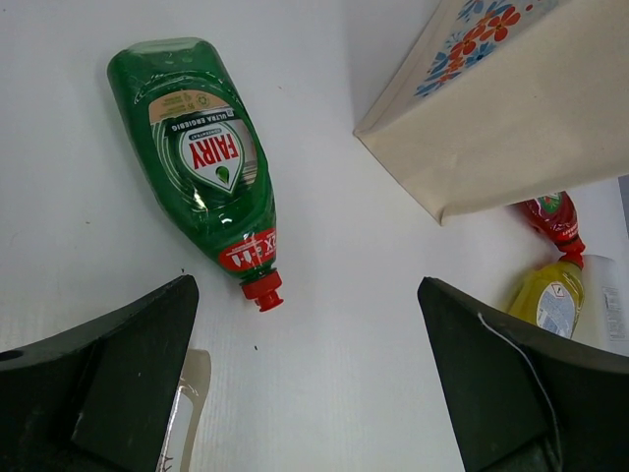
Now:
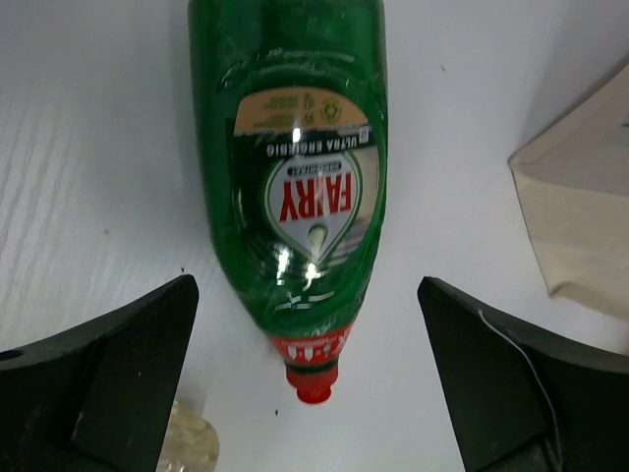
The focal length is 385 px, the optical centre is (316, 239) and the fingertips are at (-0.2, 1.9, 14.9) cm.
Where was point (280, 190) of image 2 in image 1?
[188, 149]
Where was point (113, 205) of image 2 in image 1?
[88, 204]
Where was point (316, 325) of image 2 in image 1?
[243, 232]
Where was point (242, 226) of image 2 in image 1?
[173, 178]
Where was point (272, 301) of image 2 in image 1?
[208, 225]
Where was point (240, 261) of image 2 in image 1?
[179, 203]
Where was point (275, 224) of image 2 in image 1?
[193, 171]
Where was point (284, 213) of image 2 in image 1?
[196, 163]
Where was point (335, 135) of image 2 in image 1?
[211, 113]
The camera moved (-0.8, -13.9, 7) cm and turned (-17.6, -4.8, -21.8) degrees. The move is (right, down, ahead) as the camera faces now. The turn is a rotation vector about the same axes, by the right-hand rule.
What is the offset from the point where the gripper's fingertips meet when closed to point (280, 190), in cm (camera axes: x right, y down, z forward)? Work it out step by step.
Same point in image 1: (188, 149)
Lens distortion: small
Without the rotation = (188, 149) rotated by (17.6, 4.8, 21.8) degrees = (278, -27)
Parallax in y = -27 - 190 = -217 px
Pixels from centre = -27 - 239 = -266 px
Depth = (focal length * move down - pixels from centre * move ahead) / parallax = (385 * (-13.9) - (-266) * 7) / (-217) = (-5351.5 - (-1862)) / (-217) = -3489.5 / (-217) = 16.1 cm
Right of the camera = (x - centre x) * depth / focal length = (280 - 316) * 16.1 / 385 = -1.5 cm
Down from the camera = (y - centre y) * depth / focal length = (190 - 239) * 16.1 / 385 = -2.0 cm
Offset = (right, down, depth) - fingertips = (-1.5, -2.0, 16.1) - (-0.2, 1.9, 14.9) = (-1.3, -3.9, 1.2) cm
Between the fingers? no
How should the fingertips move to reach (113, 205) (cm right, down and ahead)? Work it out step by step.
Same point in image 1: (88, 204)
Lens distortion: small
Without the rotation = (88, 204) rotated by (17.6, 4.8, 21.8) degrees = (160, -1)
Parallax in y = -1 - 205 = -206 px
Pixels from centre = -1 - 239 = -240 px
Depth = (focal length * move down - pixels from centre * move ahead) / parallax = (385 * (-13.9) - (-240) * 7) / (-206) = (-5351.5 - (-1680)) / (-206) = -3671.5 / (-206) = 17.8 cm
Right of the camera = (x - centre x) * depth / focal length = (113 - 316) * 17.8 / 385 = -9.4 cm
Down from the camera = (y - centre y) * depth / focal length = (205 - 239) * 17.8 / 385 = -1.6 cm
Offset = (right, down, depth) - fingertips = (-9.4, -1.6, 17.8) - (-0.2, 1.9, 14.9) = (-9.2, -3.5, 2.9) cm
Between the fingers? no
